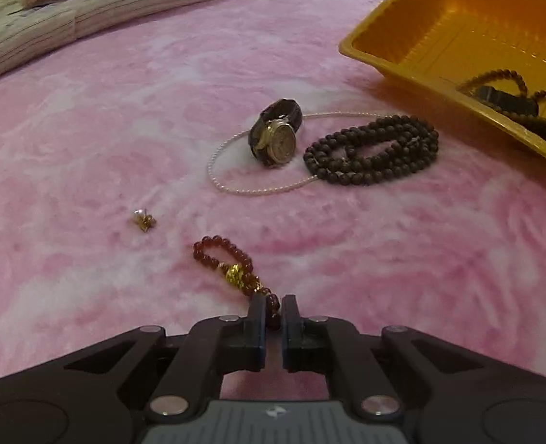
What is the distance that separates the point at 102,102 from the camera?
14.00 inches

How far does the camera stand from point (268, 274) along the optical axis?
18.7 cm

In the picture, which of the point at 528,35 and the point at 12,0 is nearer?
the point at 528,35

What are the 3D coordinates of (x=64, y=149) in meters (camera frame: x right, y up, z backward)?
(-0.198, 0.068, -0.294)

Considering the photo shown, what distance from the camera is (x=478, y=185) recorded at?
22.6cm

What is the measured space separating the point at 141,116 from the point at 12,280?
202mm

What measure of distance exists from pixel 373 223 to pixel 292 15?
488mm

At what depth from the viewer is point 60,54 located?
49.7 centimetres

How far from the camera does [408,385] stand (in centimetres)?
7.3

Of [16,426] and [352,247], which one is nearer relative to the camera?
[16,426]

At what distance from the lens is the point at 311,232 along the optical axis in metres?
0.207

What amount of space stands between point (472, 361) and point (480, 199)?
0.177 meters

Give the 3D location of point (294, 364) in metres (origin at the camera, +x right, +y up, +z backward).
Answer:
(0.006, -0.041, -0.099)

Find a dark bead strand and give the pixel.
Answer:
[374,149]

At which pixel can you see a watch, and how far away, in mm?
[275,139], 251 mm

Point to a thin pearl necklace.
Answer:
(236, 186)

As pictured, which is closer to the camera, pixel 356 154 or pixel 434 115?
pixel 356 154

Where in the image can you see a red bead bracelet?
[226, 258]

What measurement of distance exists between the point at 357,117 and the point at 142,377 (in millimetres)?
288

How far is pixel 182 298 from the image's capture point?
0.177 metres

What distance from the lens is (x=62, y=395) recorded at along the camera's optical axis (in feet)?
0.188

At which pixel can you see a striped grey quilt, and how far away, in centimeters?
(101, 9), 51.3 centimeters
